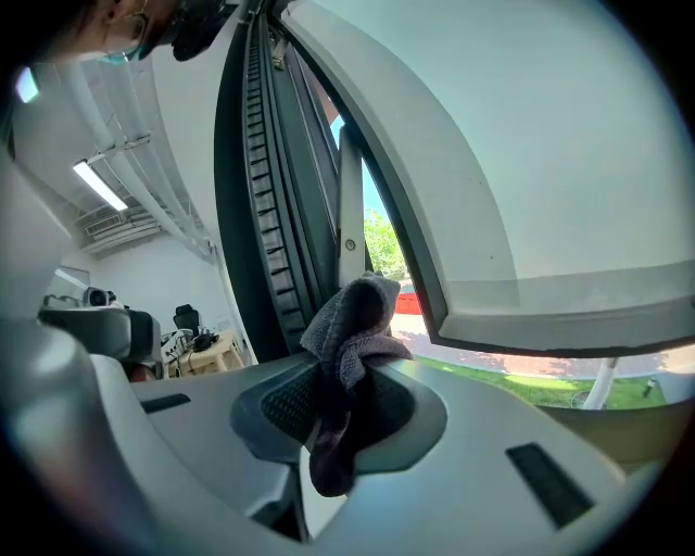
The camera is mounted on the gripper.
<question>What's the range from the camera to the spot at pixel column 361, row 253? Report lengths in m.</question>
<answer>0.159 m</answer>
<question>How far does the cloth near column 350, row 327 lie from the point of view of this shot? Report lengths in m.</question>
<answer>0.084 m</answer>
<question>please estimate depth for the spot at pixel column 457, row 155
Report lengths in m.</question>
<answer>0.132 m</answer>
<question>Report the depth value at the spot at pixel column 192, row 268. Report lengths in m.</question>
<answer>2.671 m</answer>
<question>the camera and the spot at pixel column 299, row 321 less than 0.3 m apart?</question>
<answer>yes</answer>
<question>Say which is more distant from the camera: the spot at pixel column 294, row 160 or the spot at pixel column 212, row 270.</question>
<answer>the spot at pixel column 212, row 270</answer>
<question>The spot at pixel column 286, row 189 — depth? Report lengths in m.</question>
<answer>0.113 m</answer>
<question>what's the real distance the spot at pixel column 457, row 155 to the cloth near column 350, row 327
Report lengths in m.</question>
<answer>0.198 m</answer>
